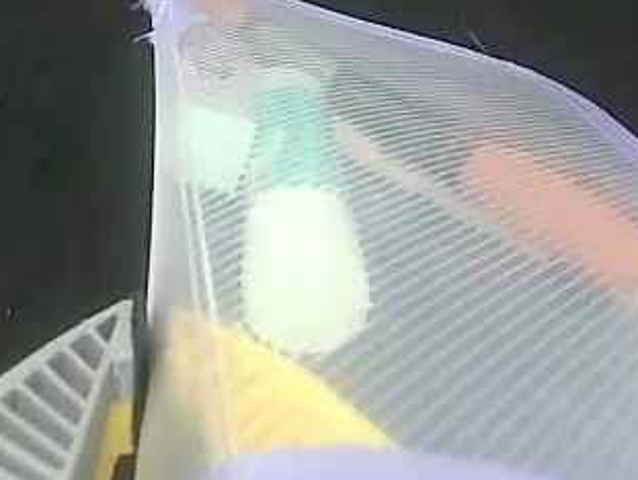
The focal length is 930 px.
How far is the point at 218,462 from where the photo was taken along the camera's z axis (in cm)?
10.3

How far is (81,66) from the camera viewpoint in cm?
24.9

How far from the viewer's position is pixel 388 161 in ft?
0.796

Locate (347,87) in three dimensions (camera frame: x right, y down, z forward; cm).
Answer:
(0.8, -4.1, 24.7)

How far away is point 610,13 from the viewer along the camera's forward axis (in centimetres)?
28.6

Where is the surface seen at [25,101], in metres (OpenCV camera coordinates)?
(-0.079, -0.037, 0.246)

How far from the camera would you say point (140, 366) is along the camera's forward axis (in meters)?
0.135

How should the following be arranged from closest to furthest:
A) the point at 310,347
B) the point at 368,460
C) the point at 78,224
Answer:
1. the point at 368,460
2. the point at 310,347
3. the point at 78,224

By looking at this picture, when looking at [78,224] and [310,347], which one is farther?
[78,224]

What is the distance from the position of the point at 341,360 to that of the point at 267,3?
10.7 cm

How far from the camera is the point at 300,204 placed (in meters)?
0.221

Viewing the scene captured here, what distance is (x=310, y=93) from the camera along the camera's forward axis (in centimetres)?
24.3

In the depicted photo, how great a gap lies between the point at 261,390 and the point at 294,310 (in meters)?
0.083

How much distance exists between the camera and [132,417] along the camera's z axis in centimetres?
12.6

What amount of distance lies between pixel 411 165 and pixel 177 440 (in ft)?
0.465

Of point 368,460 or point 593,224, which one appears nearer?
point 368,460

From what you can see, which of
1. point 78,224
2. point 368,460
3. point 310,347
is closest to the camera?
point 368,460

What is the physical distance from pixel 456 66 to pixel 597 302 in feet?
0.244

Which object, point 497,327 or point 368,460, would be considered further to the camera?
point 497,327

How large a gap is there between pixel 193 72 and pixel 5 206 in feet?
0.210

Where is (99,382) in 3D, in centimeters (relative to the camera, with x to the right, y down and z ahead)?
(-2.8, 1.8, 11.8)

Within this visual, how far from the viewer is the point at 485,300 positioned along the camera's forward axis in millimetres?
224
